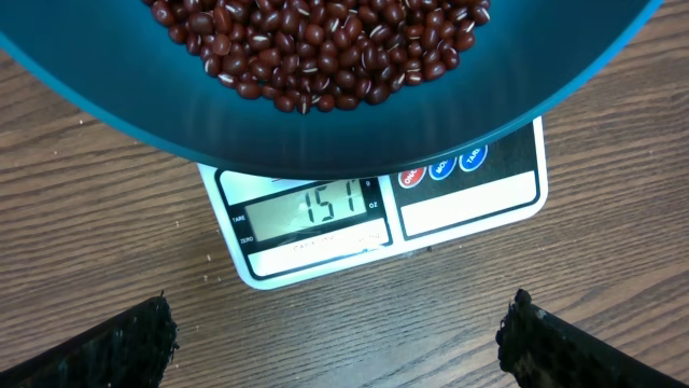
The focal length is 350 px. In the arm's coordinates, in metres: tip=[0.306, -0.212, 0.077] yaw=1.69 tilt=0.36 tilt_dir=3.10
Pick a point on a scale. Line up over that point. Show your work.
Scale: pixel (307, 227)
Spot straight below the gripper: (335, 252)
Offset right in the picture ≈ -0.013 m
Offset up in the picture ≈ 0.012 m
Picture right, in the arm's axes = (cos(yaw), sin(yaw)) = (cos(1.69), sin(1.69)) = (-0.119, 0.993)
Picture up, in the arm's axes = (-sin(yaw), cos(yaw)) = (-0.993, -0.119)
Move = offset right * picture right + offset up * picture up = -0.013 * (-0.119, 0.993) + 0.012 * (-0.993, -0.119) = (-0.010, -0.014) m
New position = tip + move = (0.306, -0.212) + (-0.010, -0.014) = (0.296, -0.226) m
Length of the move = sqrt((-0.010)^2 + (-0.014)^2) = 0.017 m
Lined up before the move (within 0.02 m)? 0.017 < 0.02, so yes
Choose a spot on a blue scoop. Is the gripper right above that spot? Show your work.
Blue scoop: pixel (94, 46)
Spot straight below the gripper: (335, 252)
Offset right in the picture ≈ -0.062 m
Offset up in the picture ≈ 0.070 m
Picture right, in the arm's axes = (cos(yaw), sin(yaw)) = (cos(1.69), sin(1.69)) = (-0.119, 0.993)
Picture up, in the arm's axes = (-sin(yaw), cos(yaw)) = (-0.993, -0.119)
Move = offset right * picture right + offset up * picture up = -0.062 * (-0.119, 0.993) + 0.070 * (-0.993, -0.119) = (-0.062, -0.070) m
New position = tip + move = (0.306, -0.212) + (-0.062, -0.070) = (0.244, -0.282) m
Length of the move = sqrt((-0.062)^2 + (-0.070)^2) = 0.094 m
Lined up (within 0.02 m)? 0.094 >= 0.02, so no
